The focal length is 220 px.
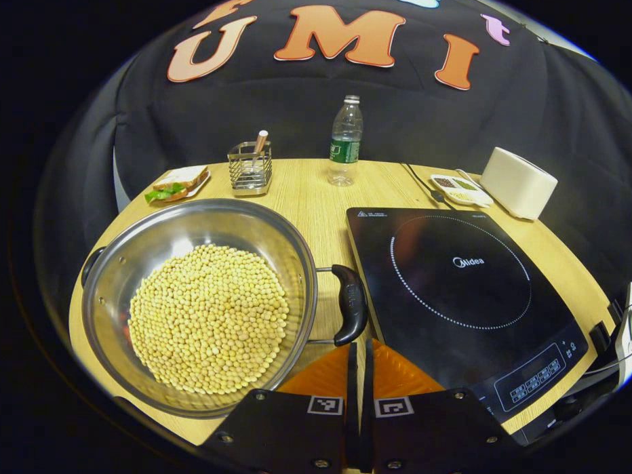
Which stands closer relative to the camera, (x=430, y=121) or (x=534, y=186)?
(x=534, y=186)

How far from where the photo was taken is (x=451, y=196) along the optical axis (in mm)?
430

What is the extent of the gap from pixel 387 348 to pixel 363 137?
27.94 inches

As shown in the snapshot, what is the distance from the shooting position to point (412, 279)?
20.1 centimetres

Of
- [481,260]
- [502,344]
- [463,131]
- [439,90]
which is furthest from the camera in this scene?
[463,131]

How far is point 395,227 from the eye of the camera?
271mm

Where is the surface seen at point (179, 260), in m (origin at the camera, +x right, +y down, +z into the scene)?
(-0.197, 0.036, 0.264)

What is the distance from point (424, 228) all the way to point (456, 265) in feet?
0.262

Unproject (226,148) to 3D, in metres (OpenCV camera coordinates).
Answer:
(-0.334, -0.348, 0.669)

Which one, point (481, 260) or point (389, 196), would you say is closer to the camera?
point (481, 260)

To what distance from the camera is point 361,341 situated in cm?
19.2

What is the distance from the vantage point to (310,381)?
0.279ft

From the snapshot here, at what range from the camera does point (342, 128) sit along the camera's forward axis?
1.307 feet

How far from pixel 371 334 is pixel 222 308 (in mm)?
163

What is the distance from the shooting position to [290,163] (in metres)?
0.609

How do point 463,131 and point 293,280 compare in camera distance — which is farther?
point 463,131

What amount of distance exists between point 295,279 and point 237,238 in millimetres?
119

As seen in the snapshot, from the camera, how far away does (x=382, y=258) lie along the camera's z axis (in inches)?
8.92

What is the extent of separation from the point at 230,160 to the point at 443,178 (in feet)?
1.779

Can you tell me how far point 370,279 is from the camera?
203 millimetres

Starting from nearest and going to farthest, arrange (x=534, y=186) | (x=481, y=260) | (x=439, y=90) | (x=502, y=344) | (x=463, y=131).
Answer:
1. (x=502, y=344)
2. (x=481, y=260)
3. (x=534, y=186)
4. (x=439, y=90)
5. (x=463, y=131)

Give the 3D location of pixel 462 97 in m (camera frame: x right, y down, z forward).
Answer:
(0.471, -0.571, 0.472)

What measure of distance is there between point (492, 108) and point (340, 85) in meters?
0.583
